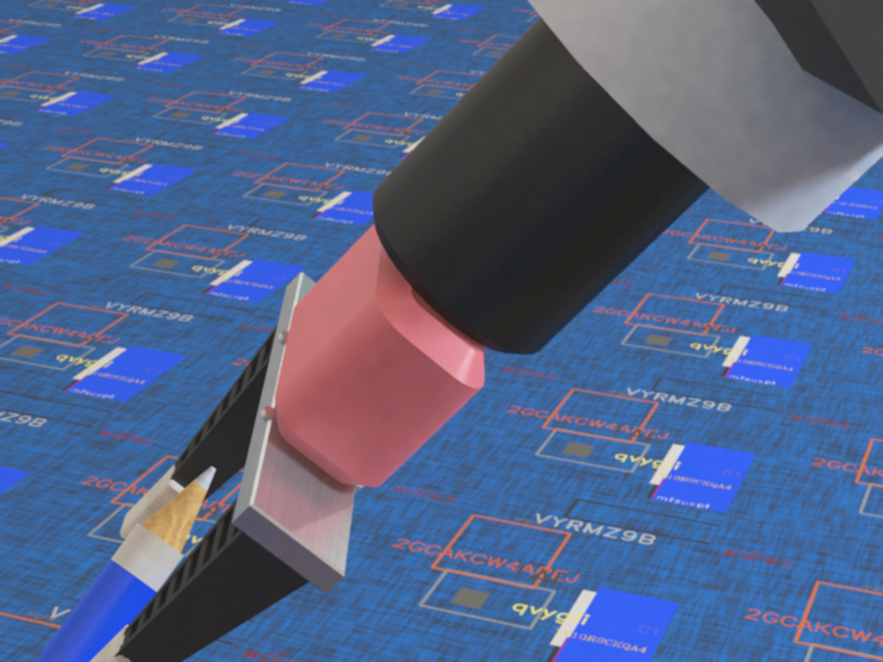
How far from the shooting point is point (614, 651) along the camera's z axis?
1085 mm

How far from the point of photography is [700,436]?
4.483ft

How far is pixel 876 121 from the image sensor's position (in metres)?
0.320

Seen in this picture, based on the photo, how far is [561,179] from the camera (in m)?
0.335

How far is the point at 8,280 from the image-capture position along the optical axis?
5.379 ft

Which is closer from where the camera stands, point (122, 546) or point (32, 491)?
point (122, 546)

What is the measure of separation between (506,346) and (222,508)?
91.1 cm

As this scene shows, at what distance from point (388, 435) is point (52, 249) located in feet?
4.638

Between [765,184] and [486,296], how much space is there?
0.186ft

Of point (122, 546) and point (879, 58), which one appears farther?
point (122, 546)

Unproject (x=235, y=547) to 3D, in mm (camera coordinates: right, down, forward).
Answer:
(-38, 40, 340)

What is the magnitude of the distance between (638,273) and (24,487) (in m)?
0.653

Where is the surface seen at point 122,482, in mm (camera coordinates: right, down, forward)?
(-220, 104, 1275)

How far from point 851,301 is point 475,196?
53.03 inches

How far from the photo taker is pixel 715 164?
0.315 metres

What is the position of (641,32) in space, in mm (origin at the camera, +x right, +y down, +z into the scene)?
(33, -50, 308)

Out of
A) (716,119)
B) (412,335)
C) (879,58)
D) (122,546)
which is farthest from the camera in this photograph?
(122,546)

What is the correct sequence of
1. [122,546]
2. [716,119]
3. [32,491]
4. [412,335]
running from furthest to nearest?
[32,491], [122,546], [412,335], [716,119]

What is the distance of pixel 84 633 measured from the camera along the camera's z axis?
40.4 centimetres

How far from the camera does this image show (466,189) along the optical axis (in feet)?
1.120

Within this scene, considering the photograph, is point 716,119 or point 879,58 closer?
point 879,58

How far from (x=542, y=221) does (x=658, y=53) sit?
0.142 feet

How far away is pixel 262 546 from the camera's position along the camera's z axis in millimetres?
337
